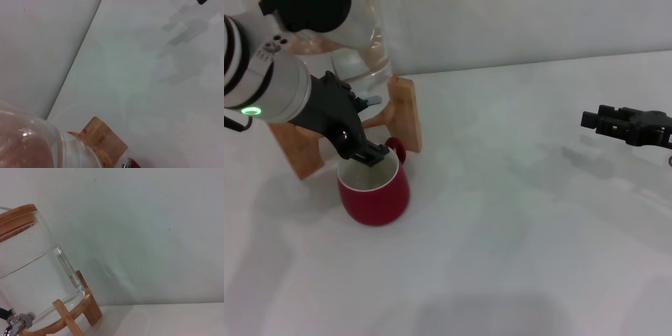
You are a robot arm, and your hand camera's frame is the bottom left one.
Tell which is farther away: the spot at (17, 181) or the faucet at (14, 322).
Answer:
spot at (17, 181)
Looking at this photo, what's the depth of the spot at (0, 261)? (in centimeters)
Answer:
38.7
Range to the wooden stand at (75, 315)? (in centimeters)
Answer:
41.2
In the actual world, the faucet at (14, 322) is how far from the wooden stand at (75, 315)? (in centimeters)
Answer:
11.3
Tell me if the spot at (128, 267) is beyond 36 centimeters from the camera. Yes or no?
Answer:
yes
